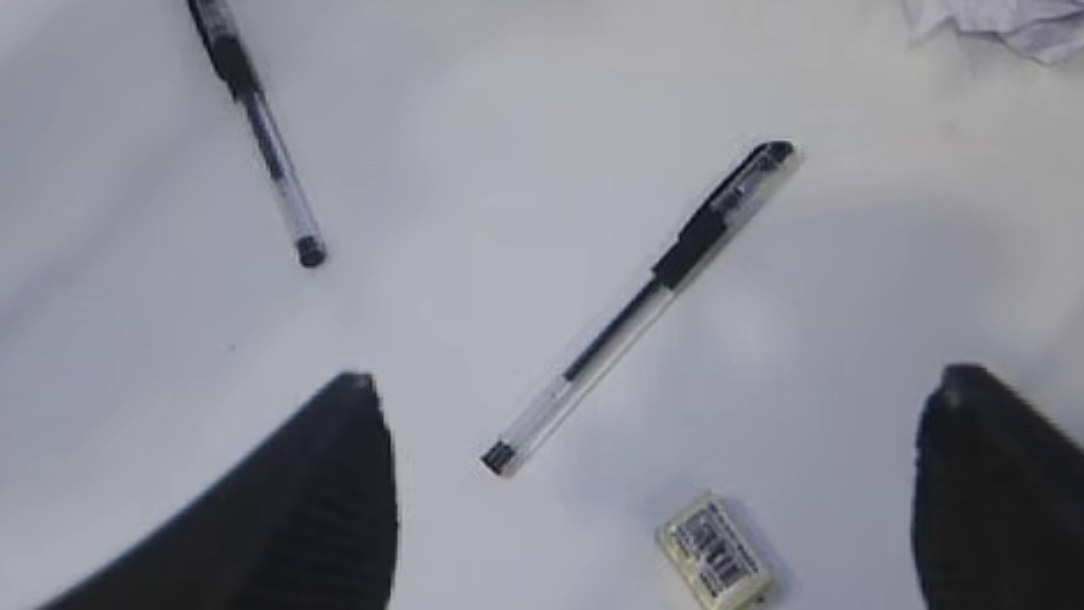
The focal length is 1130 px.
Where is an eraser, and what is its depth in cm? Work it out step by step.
Pixel: (713, 558)
Edge pixels: (688, 509), (752, 608)
Size in pixels = √((752 − 688)² + (608 − 509)²) = 118 px
True size ≈ 3.3 cm
Distance = focal length × true size / size in pixels = 1130 × 3.3 / 118 = 31.6 cm
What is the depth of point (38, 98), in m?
0.478
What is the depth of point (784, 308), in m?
0.383
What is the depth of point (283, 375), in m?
0.397
